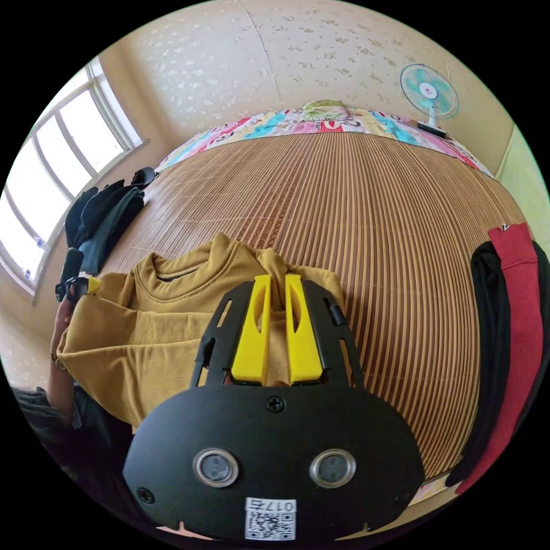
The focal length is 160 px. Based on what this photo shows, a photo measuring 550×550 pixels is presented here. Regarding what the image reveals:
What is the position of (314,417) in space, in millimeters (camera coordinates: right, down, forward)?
(13, 45, 41)

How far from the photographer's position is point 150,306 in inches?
9.98

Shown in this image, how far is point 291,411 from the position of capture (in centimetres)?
4.3

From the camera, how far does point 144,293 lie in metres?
0.267

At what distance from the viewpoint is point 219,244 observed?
23.3 centimetres

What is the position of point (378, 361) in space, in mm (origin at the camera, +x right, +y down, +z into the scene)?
(119, 93, 148)

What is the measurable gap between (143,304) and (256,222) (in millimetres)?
284

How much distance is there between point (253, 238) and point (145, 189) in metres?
1.104

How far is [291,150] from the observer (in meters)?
0.440

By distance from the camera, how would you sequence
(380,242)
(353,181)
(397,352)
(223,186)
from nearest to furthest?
(397,352), (380,242), (353,181), (223,186)

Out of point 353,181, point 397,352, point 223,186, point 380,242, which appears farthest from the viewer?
point 223,186

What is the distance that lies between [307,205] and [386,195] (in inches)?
7.01

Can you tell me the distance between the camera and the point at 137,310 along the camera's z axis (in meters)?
0.249

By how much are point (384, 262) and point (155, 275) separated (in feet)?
1.362

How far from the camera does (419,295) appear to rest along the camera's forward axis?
16.7cm

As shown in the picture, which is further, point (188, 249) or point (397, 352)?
point (188, 249)

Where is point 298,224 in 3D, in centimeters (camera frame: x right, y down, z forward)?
(4.1, -9.8, 26.6)

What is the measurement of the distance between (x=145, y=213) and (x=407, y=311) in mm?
849

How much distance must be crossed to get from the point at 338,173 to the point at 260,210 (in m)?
0.219

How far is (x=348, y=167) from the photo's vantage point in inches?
12.91

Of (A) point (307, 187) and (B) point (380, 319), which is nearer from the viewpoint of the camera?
(B) point (380, 319)

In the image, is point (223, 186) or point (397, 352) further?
point (223, 186)

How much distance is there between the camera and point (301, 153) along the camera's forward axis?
41.5 centimetres
